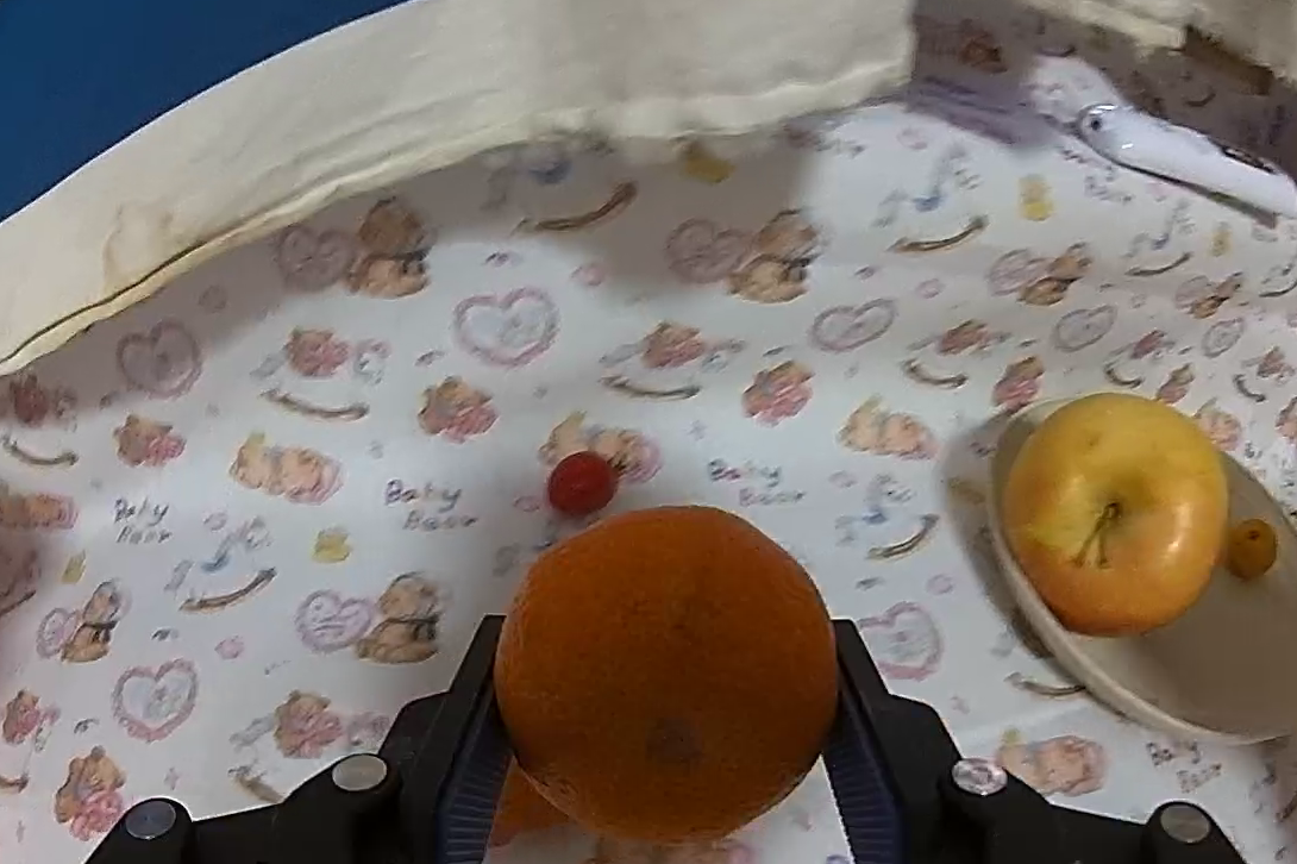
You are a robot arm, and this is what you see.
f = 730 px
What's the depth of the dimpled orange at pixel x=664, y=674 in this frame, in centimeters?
9.1 cm
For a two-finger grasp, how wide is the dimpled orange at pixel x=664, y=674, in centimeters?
4.8 cm
